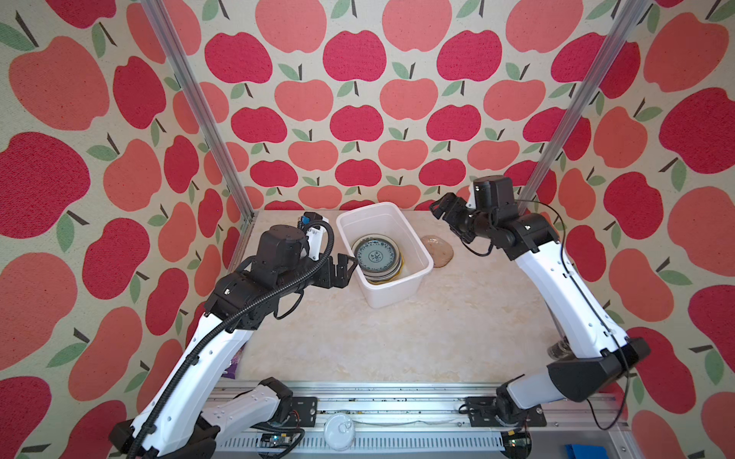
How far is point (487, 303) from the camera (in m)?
0.97
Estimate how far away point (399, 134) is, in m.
1.00
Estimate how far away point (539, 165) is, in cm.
106.3
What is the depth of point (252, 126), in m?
0.96
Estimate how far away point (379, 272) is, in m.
0.98
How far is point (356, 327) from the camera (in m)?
0.91
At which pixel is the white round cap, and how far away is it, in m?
(339, 428), 0.682 m
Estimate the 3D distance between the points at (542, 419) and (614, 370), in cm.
47.2
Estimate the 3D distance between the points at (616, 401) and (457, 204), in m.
0.73
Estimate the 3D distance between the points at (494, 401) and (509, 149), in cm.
84.3
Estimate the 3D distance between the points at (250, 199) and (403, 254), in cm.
70.6
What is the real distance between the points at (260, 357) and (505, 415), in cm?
68.4
